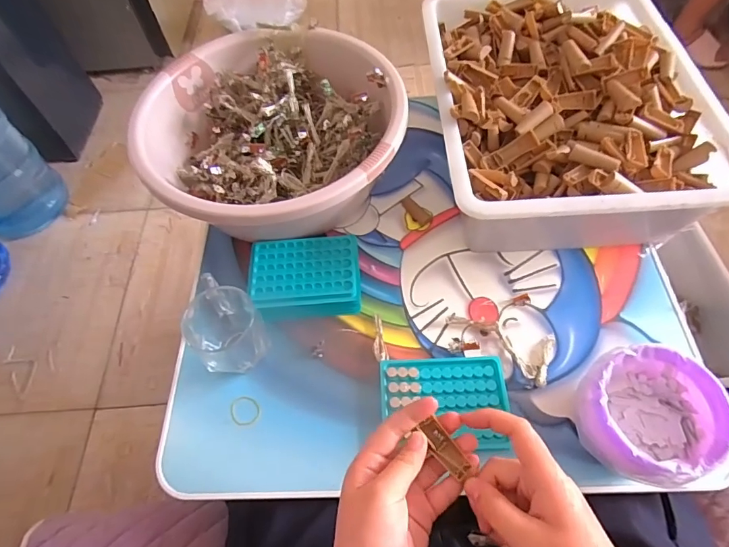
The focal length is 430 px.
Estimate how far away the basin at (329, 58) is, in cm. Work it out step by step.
Opposite edges: (128, 135), (405, 135)
Real size ≈ 36.5 cm
Apparent size = 405 - 128 = 277 px
Depth = focal length * real size / apparent size = 430 * 36.5 / 277 = 56.7 cm
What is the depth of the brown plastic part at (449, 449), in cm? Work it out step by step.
Opposite edges: (422, 421), (467, 478)
Real size ≈ 5.4 cm
Apparent size = sqrt((467 - 422)^2 + (478 - 421)^2) = 73 px
Depth = focal length * real size / apparent size = 430 * 5.4 / 73 = 31.8 cm
